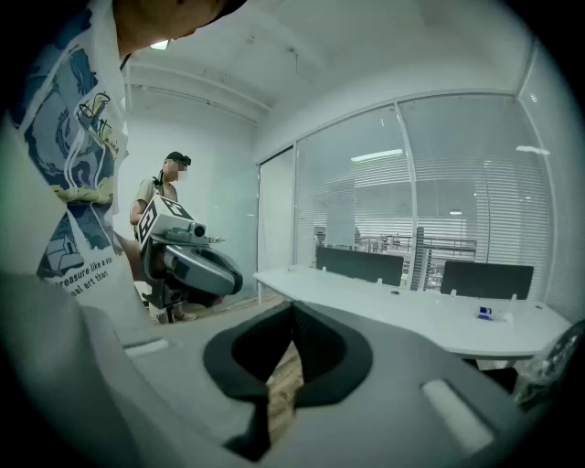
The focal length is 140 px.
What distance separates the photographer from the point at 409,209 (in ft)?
2.736

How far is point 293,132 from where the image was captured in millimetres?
1648

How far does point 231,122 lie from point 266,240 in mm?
2279

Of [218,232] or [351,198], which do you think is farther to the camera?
[218,232]

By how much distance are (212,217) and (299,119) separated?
73.27 inches

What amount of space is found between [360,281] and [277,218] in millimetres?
1317

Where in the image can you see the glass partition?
(457, 193)

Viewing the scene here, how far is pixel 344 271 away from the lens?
45.87 inches

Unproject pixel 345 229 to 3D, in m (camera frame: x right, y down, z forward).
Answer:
(0.474, -0.023, 1.191)

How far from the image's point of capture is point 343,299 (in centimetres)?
77.2

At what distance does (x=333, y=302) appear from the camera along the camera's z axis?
0.747m

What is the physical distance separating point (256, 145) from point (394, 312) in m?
2.951

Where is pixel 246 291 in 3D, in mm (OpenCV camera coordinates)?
(-781, 976, 2119)

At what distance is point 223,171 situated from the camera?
1.953 meters

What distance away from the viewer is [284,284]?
0.987 metres

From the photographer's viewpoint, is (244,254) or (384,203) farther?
(244,254)

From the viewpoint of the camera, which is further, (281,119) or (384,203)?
(281,119)

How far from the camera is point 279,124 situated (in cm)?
186.9
